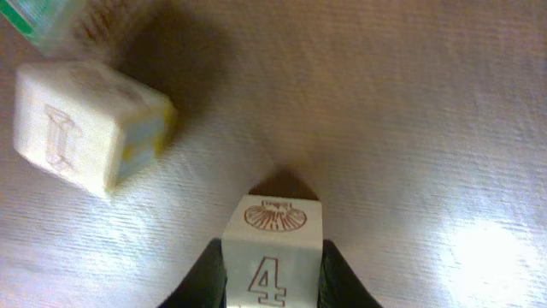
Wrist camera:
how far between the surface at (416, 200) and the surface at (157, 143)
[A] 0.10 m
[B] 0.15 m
[A]
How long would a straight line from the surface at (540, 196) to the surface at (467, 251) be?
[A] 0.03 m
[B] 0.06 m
[A]
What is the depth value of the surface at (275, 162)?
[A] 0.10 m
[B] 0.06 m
[A]
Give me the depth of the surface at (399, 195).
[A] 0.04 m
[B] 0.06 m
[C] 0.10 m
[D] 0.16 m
[C]
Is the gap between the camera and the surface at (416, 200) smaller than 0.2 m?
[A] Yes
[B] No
[A]
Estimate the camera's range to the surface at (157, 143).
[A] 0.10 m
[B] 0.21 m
[A]
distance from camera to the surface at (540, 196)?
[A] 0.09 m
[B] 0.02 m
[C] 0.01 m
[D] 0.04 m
[A]
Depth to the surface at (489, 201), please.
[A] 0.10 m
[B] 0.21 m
[A]
